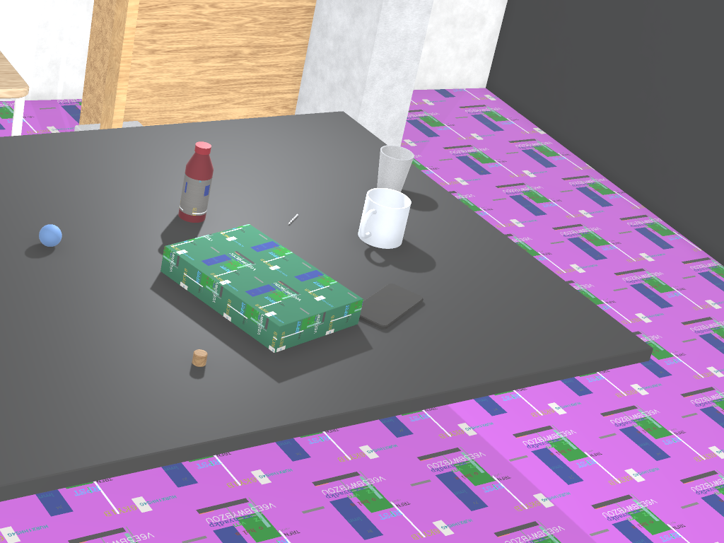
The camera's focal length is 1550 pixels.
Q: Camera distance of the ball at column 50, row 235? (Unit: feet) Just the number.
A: 8.9
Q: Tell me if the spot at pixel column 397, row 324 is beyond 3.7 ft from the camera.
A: Yes
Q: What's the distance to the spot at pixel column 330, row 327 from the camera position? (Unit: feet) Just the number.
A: 8.7
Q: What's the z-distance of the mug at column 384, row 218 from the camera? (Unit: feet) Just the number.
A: 9.7
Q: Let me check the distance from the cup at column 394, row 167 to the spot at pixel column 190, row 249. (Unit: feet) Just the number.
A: 2.0
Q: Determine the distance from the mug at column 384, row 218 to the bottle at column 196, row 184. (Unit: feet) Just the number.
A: 1.2
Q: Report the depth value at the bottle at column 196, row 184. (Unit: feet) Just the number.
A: 9.5
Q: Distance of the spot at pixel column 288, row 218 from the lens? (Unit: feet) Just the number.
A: 9.9
